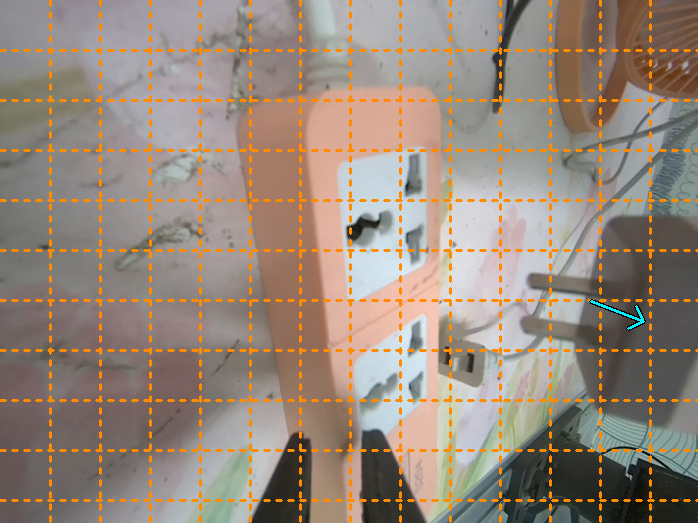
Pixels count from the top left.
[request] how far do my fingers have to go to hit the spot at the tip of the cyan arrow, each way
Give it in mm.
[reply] Go 61 millimeters to the right, 48 millimeters up and 8 millimeters back.
